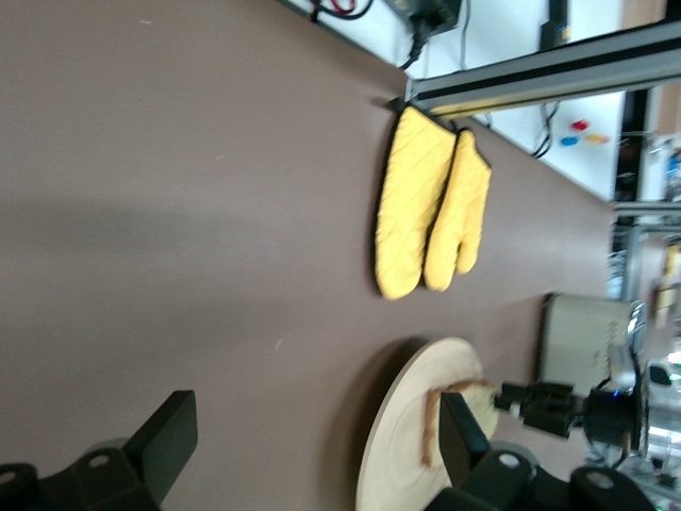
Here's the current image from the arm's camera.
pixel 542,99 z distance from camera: 41.0 cm
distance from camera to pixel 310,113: 40.3 cm
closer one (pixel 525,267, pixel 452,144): Pixel 452,144
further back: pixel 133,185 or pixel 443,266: Pixel 443,266
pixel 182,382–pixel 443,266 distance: 36.0 cm
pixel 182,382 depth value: 32.9 cm
